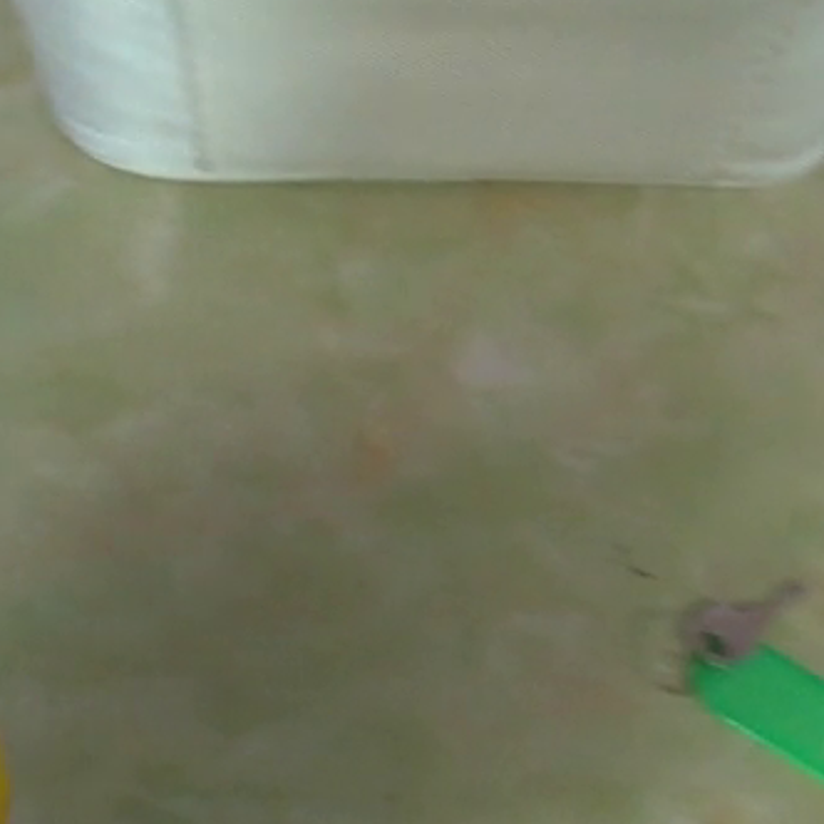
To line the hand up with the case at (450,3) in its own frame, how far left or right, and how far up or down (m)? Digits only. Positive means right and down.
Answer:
(-0.010, -0.040)
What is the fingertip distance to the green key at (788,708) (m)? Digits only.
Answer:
0.154
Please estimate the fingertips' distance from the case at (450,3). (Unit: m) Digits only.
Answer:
0.189
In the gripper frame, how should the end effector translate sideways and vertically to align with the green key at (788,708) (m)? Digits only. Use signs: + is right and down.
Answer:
(0.070, 0.100)
